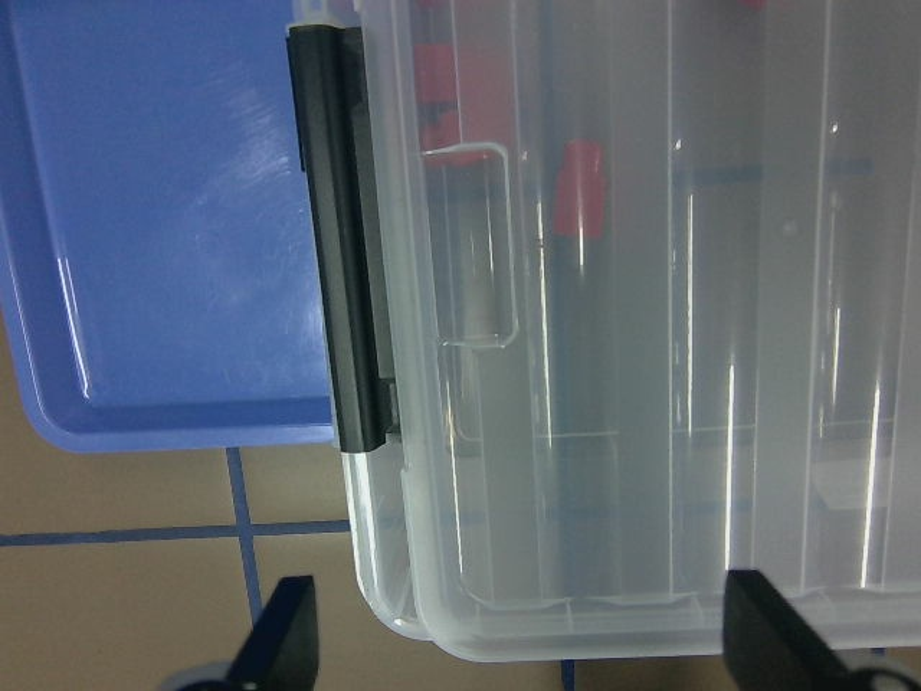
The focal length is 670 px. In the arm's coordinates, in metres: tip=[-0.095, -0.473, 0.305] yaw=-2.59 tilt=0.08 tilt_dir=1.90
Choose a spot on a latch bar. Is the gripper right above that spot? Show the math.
Latch bar: pixel (336, 245)
Going straight down, the gripper lands at: (493, 345)
Gap right in the image ≈ -0.066 m
Gap up in the image ≈ 0.077 m
Image right, in the arm's axes = (cos(yaw), sin(yaw)) = (cos(-2.59), sin(-2.59)) = (-0.852, -0.524)
Image up, in the arm's axes = (-sin(yaw), cos(yaw)) = (0.524, -0.852)
Move = gap right × image right + gap up × image up = -0.066 × (-0.852, -0.524) + 0.077 × (0.524, -0.852) = (0.097, -0.031) m
New position = tip + move = (-0.095, -0.473) + (0.097, -0.031) = (0.002, -0.504) m
Length of the move = √(0.097² + (-0.031)²) = 0.102 m
Lined up (within 0.02 m)? 0.102 ≥ 0.02, so no
